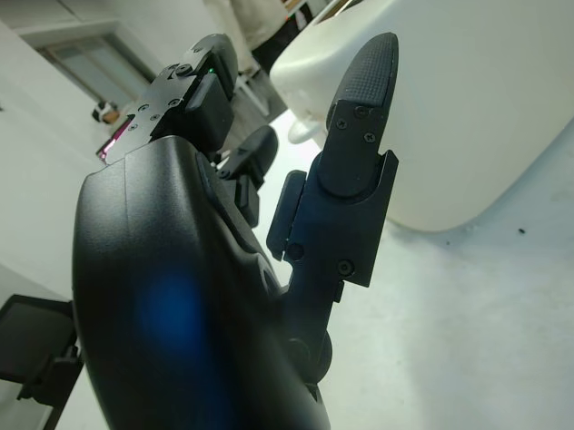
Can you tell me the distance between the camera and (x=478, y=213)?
173 millimetres

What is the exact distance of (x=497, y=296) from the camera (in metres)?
0.149

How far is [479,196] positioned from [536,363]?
0.091 meters

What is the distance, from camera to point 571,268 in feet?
0.441

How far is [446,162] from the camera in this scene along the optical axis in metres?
0.152

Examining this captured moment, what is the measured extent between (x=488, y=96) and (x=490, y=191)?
0.059 m

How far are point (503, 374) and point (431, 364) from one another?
32 mm

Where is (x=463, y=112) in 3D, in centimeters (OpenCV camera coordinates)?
(9.2, -5.3, 14.1)

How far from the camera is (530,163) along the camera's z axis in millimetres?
167

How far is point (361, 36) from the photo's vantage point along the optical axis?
118mm

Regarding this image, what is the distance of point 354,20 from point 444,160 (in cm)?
8.7

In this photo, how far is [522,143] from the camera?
159 mm

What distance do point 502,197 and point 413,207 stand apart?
6.3cm

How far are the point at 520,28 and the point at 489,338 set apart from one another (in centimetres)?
15.6

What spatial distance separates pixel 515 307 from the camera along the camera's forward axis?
14.1 centimetres

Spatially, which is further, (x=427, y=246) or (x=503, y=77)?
(x=427, y=246)

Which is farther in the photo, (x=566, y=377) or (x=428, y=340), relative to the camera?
(x=428, y=340)

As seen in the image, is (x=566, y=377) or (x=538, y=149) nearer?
(x=566, y=377)

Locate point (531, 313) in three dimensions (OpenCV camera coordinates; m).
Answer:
(0.121, 0.049, 0.135)

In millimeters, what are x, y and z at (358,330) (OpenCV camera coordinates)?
(49, 79, 188)

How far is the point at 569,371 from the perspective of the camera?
11.4 cm
